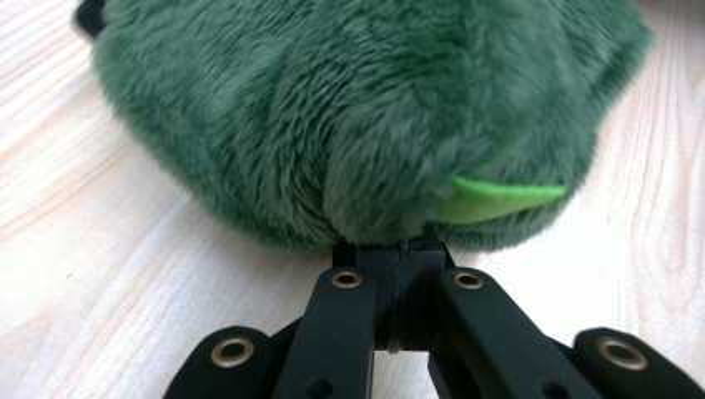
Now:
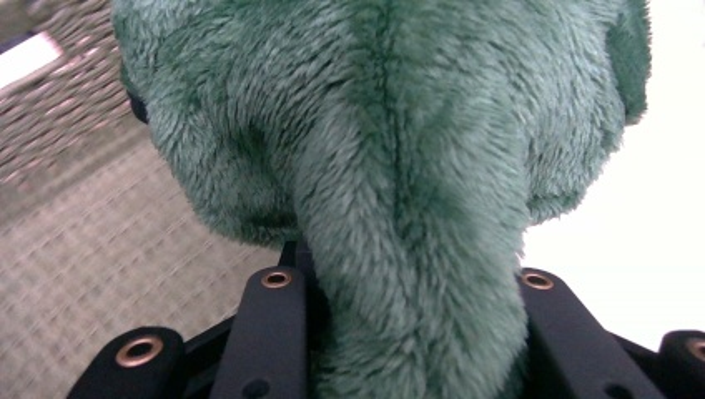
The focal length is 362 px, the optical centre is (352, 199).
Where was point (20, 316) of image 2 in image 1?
out of view
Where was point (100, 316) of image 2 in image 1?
out of view
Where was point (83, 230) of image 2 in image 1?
out of view
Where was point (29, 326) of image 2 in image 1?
out of view
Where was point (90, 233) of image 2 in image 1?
out of view
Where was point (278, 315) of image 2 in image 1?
on the gripper
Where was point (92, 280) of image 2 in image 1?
out of view
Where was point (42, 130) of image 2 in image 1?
out of view
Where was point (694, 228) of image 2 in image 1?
out of view
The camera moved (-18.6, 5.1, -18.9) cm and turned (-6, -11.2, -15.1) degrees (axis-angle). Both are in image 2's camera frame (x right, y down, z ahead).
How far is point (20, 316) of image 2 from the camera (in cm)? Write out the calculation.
In image 1: out of view, so can't triangulate
Depth by eye: about 24.4 cm
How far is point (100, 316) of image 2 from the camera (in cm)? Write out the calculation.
In image 1: out of view, so can't triangulate
Depth by eye: about 24.6 cm
